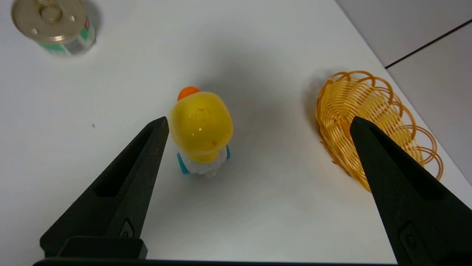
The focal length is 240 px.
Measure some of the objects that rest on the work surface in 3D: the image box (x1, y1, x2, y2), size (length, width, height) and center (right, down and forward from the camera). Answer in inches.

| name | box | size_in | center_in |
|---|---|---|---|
| yellow duck toy | [169, 86, 233, 177] | [3.0, 1.9, 4.6] | [-1.4, 0.2, 9.3] |

